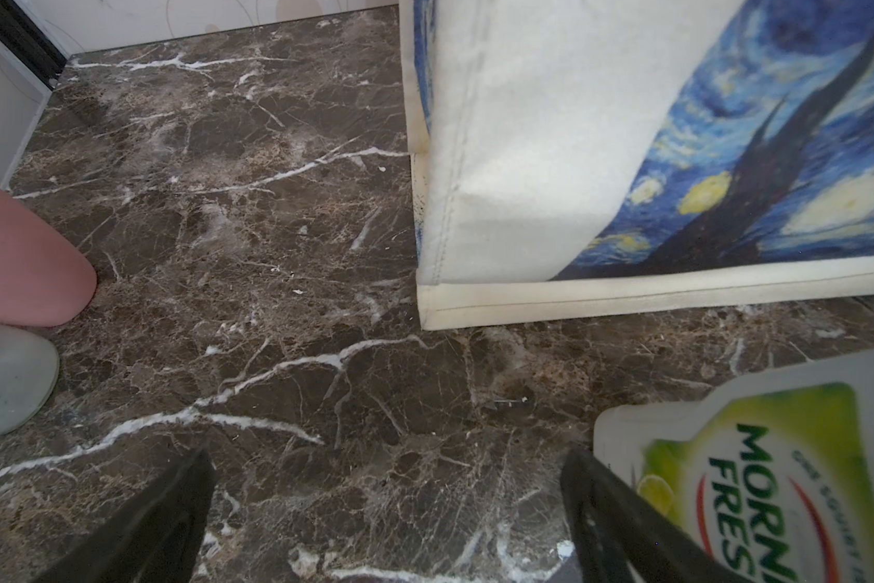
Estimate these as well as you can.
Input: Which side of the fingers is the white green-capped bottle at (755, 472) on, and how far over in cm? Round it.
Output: Probably 11 centimetres right.
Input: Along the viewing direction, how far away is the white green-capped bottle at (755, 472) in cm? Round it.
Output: That's 10 centimetres.
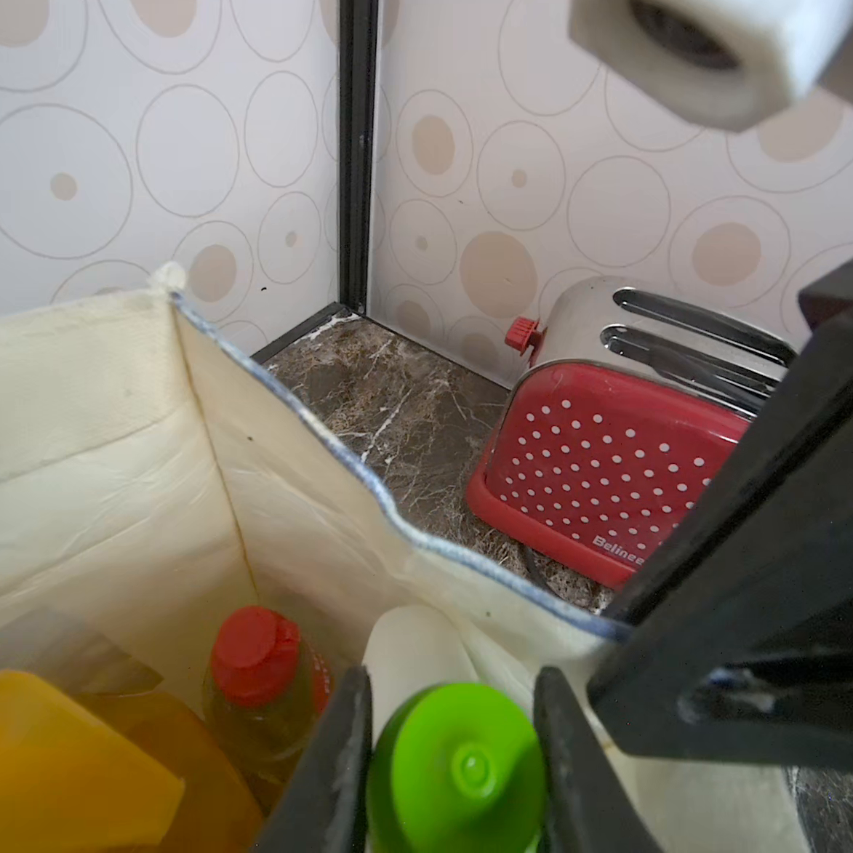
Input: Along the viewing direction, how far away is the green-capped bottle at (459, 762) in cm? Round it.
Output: That's 7 centimetres.
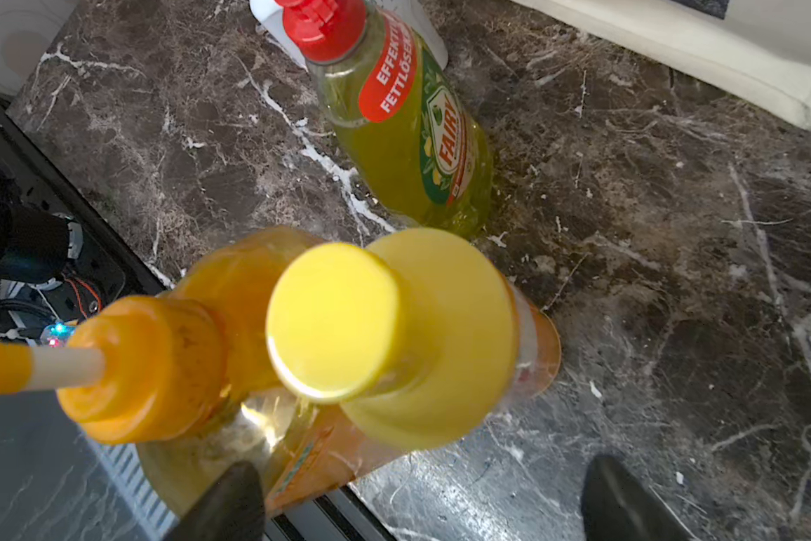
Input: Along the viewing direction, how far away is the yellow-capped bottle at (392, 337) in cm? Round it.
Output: That's 8 centimetres.
